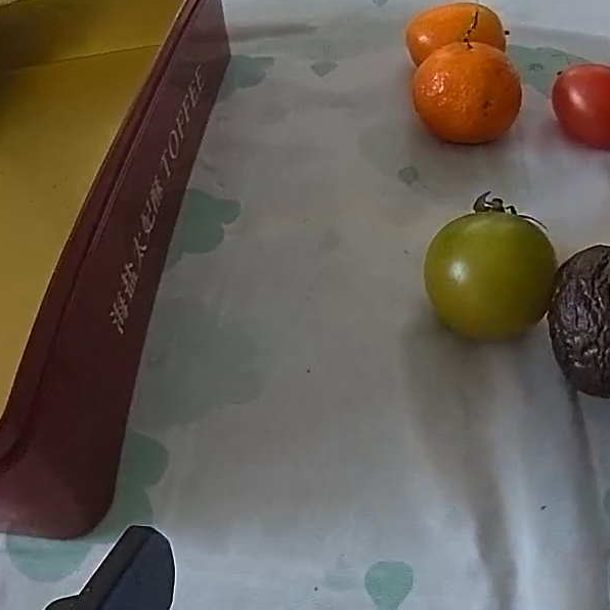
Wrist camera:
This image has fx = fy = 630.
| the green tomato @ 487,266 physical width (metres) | 0.04 |
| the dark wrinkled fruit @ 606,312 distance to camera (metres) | 0.15 |
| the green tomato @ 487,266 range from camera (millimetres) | 162 |
